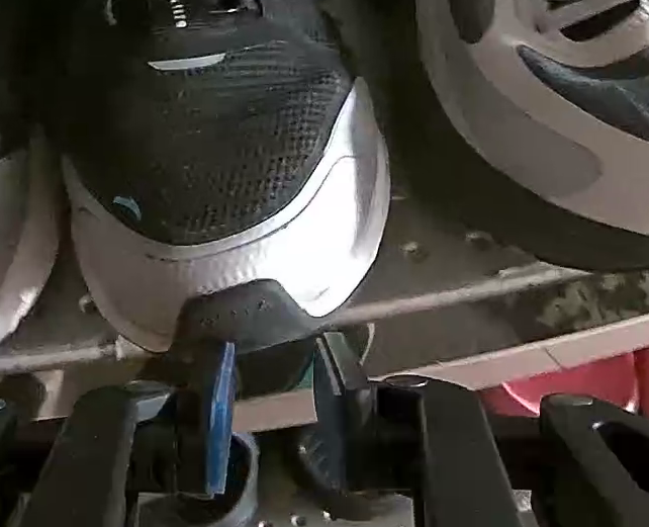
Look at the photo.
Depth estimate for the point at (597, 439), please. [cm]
8.1 cm
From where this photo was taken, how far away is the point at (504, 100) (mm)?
198 mm
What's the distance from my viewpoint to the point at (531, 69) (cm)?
19.4 cm
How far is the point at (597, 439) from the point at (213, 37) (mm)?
156 mm
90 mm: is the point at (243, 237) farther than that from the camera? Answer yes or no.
yes
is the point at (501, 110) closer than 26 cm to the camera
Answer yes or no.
yes
